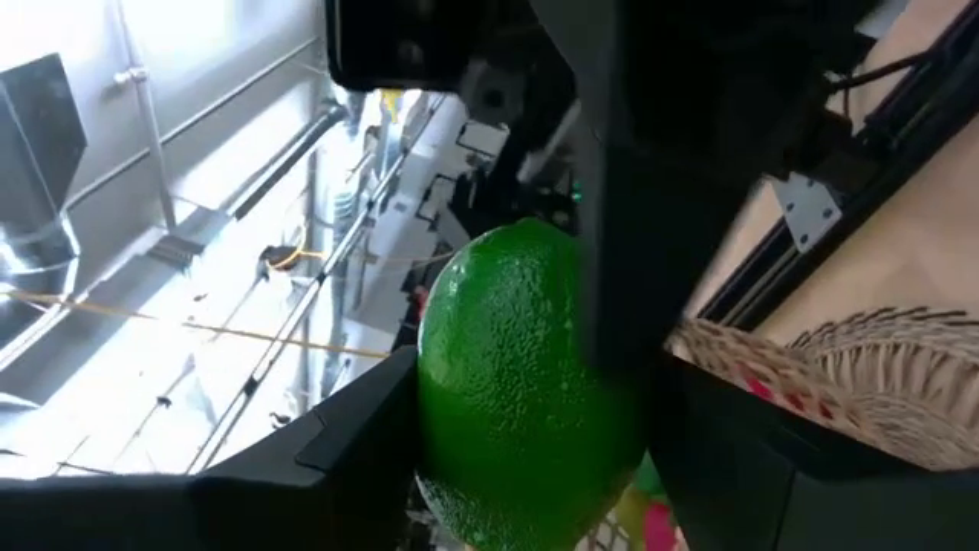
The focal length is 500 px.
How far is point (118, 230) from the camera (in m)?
3.101
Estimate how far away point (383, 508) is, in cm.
7.2
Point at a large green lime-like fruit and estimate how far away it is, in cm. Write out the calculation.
Location: (531, 430)
Opposite edges: (419, 385), (626, 385)
Size in pixels = 626 − 419 = 207 px
Real size ≈ 3.6 cm
Depth = focal length × real size / size in pixels = 500 × 3.6 / 207 = 8.7 cm
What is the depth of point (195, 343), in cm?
382.2
